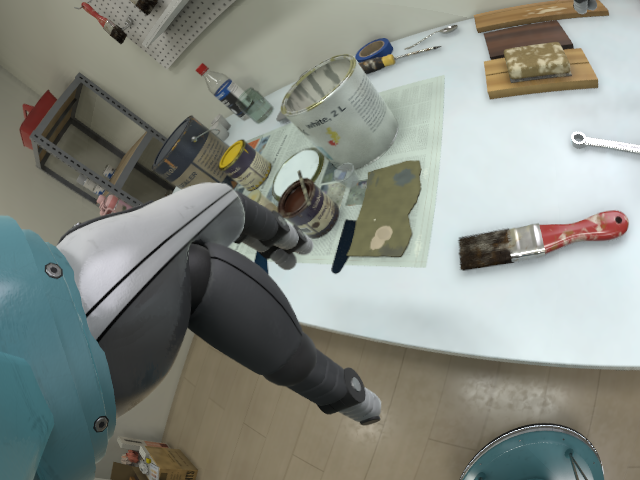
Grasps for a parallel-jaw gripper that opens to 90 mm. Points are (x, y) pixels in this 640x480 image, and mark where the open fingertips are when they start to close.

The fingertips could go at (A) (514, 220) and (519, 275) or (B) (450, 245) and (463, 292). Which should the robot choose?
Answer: A

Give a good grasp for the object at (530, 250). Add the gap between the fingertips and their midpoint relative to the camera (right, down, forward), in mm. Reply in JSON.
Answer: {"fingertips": [[539, 217], [550, 265]], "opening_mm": 56, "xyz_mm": [233, 1, 256]}

